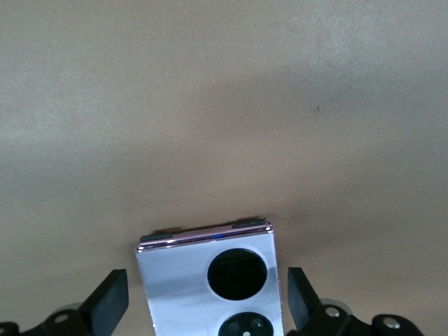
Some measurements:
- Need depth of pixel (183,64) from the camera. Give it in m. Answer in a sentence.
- From the viewpoint of this photo, pixel (183,64) is 0.132 m away.
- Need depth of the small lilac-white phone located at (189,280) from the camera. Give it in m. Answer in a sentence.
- From the viewpoint of this photo, the small lilac-white phone located at (189,280) is 0.148 m away.
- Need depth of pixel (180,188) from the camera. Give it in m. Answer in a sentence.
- From the viewpoint of this photo, pixel (180,188) is 0.147 m away.
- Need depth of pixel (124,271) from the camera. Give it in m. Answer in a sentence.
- From the viewpoint of this photo, pixel (124,271) is 0.148 m away.
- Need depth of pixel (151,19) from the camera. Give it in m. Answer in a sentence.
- From the viewpoint of this photo, pixel (151,19) is 0.126 m away.
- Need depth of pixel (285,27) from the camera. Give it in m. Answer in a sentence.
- From the viewpoint of this photo, pixel (285,27) is 0.131 m away.
